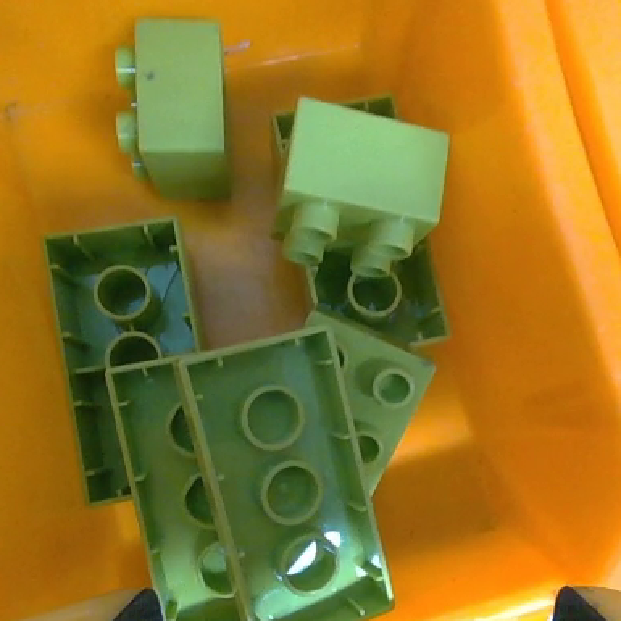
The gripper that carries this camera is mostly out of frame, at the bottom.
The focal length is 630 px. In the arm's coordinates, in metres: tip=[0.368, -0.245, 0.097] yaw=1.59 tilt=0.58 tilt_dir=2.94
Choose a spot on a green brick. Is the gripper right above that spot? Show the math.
Green brick: at (173, 136)
Going straight down, the gripper lands at: (332, 574)
Error right in the image ≈ -0.034 m
Error up in the image ≈ 0.098 m
Image right, in the arm's axes = (cos(yaw), sin(yaw)) = (cos(1.59), sin(1.59)) = (-0.019, 1.000)
Image up, in the arm's axes = (-sin(yaw), cos(yaw)) = (-1.000, -0.019)
Move = error right × image right + error up × image up = -0.034 × (-0.019, 1.000) + 0.098 × (-1.000, -0.019) = (-0.097, -0.036) m
Goal = tip + move = (0.368, -0.245) + (-0.097, -0.036) = (0.271, -0.281) m
Distance to move = √((-0.097)² + (-0.036)²) = 0.103 m
Lined up (within 0.02 m)? 0.103 ≥ 0.02, so no
